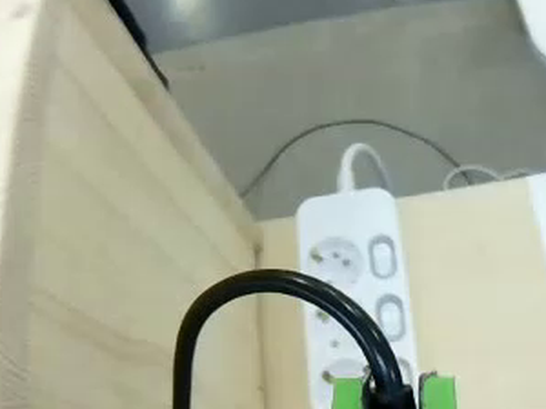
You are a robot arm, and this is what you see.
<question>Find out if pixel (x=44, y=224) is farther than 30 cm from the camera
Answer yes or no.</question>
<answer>no</answer>
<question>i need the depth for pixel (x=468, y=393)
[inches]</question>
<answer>16.0</answer>
